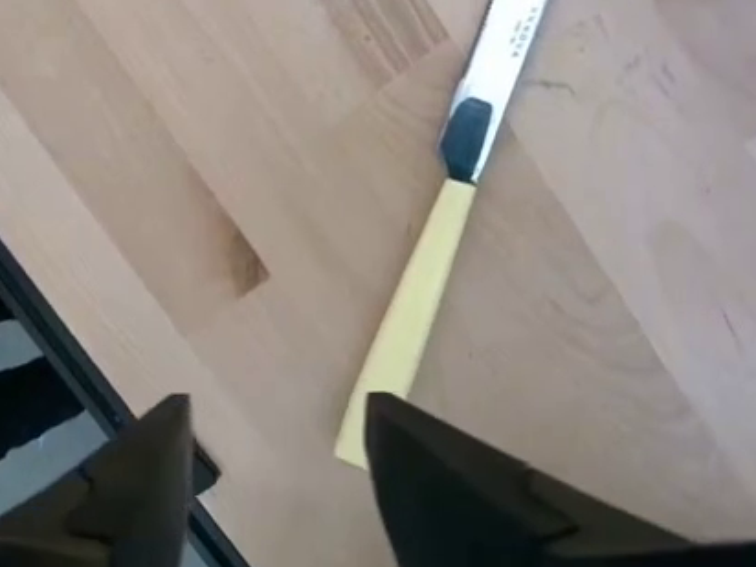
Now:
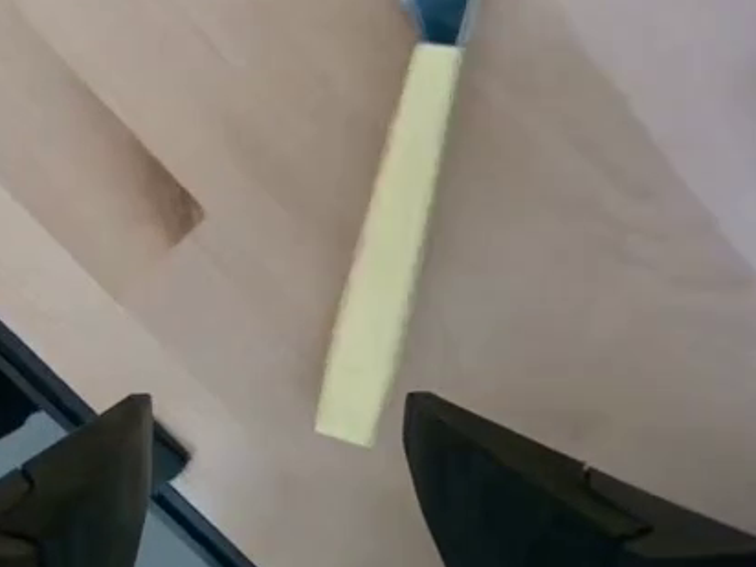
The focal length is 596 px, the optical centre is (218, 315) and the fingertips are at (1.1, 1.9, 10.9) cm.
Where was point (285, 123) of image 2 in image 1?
[343, 219]
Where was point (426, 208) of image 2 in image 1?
[441, 290]
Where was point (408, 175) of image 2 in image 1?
[429, 265]
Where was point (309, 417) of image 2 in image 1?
[329, 443]
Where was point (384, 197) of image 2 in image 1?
[411, 278]
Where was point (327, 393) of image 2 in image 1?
[347, 423]
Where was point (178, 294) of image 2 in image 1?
[236, 335]
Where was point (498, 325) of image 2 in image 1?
[483, 385]
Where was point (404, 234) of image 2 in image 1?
[422, 306]
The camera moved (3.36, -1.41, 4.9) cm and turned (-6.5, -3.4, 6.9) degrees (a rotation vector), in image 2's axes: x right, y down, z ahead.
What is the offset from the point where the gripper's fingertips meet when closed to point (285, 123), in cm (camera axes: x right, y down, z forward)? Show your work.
Same point in image 1: (343, 219)
Lens distortion: small
Without the rotation = (343, 219) rotated by (6.5, 3.4, -6.9) degrees = (367, 129)
Shift in x = 367 - 285 = 82 px
Pixels from centre = 367 - 218 = 149 px
Depth = (focal length · move right - pixels from centre · move ahead) / shift = (596 · 3.36 - 149 · 4.9) / 82 = (2002.56 - 730.1) / 82 = 1272.46 / 82 = 15.5 cm
Right of the camera = (x - centre x) · depth / focal length = (285 - 218) · 15.5 / 596 = 1.7 cm
Down from the camera = (y - centre y) · depth / focal length = (123 - 315) · 15.5 / 596 = -5.0 cm
Offset = (right, down, depth) - fingertips = (1.7, -5.0, 15.5) - (1.1, 1.9, 10.9) = (0.6, -6.9, 4.6) cm
Between the fingers? no
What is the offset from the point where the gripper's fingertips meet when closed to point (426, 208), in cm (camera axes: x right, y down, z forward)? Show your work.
Same point in image 1: (441, 290)
Lens distortion: small
Without the rotation = (441, 290) rotated by (6.5, 3.4, -6.9) degrees = (477, 190)
Shift in x = 477 - 426 = 51 px
Pixels from centre = 477 - 218 = 259 px
Depth = (focal length · move right - pixels from centre · move ahead) / shift = (596 · 3.36 - 259 · 4.9) / 51 = (2002.56 - 1269.1) / 51 = 733.46 / 51 = 14.4 cm
Right of the camera = (x - centre x) · depth / focal length = (426 - 218) · 14.4 / 596 = 5.0 cm
Down from the camera = (y - centre y) · depth / focal length = (208 - 315) · 14.4 / 596 = -2.6 cm
Offset = (right, down, depth) - fingertips = (5.0, -2.6, 14.4) - (1.1, 1.9, 10.9) = (3.9, -4.5, 3.5) cm
Between the fingers? no
